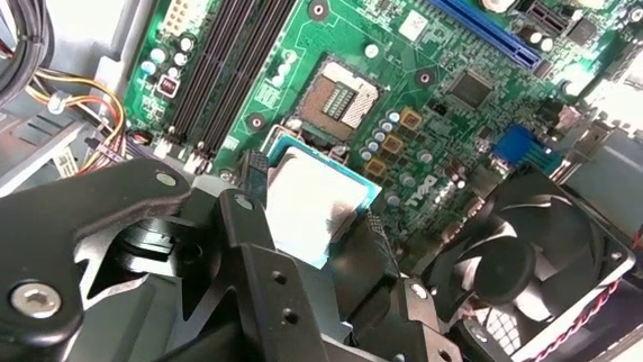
### If this photo were mirrored horizontally, would the open socket appear to the left or right of the black fan? Format: JSON
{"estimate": "right"}

### Suppose a depth sensor read the cpu as exactly as far away as the open socket, and the reading for the open socket was accurate. Was the reading for the cpu too low or too high? Format: JSON
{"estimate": "too high"}

### Would cropping away the right half of the photo leave the part of the green motherboard at x=436, y=138 in it? Format: JSON
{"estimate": "no"}

### If this were one lens of a stereo pair, which would show the larger disparity between left and right images: the cpu or the open socket? Format: JSON
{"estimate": "the cpu"}

### If someone blew on the black fan from the side facing away from the middle of the photo, which way would it drift in the image, right or left? Format: JSON
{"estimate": "left"}

